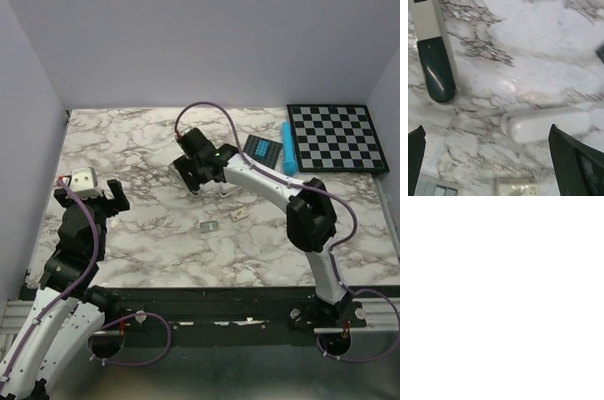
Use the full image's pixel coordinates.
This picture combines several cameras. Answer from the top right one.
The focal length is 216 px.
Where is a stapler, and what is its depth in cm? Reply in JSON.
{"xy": [429, 27], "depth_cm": 20.8}
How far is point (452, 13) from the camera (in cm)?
25.4
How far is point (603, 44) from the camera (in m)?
0.285
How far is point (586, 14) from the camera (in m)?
0.276
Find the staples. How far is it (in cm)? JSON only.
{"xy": [435, 194], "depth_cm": 27.1}
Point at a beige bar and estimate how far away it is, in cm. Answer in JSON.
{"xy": [427, 17], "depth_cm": 20.9}
